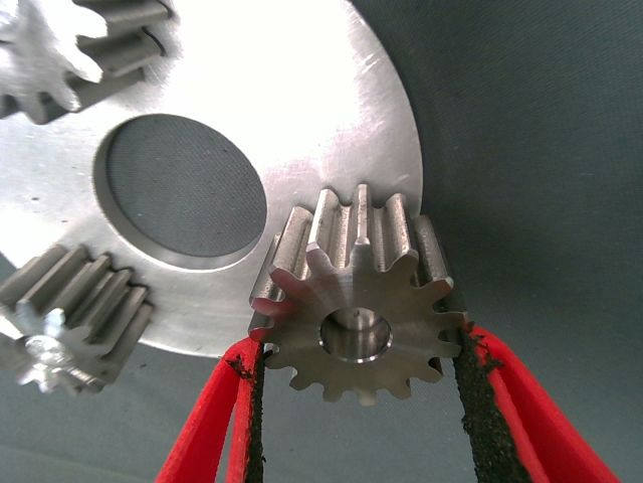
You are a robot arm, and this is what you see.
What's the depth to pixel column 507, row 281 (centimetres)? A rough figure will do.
13 cm

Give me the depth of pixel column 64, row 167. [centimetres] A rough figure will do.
10 cm

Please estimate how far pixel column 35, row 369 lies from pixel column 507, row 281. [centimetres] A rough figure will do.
15 cm

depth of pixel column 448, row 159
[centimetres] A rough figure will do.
10 cm

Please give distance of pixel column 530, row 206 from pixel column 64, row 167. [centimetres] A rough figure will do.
13 cm

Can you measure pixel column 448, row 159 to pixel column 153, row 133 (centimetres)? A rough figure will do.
8 cm

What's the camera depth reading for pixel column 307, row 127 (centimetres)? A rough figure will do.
9 cm

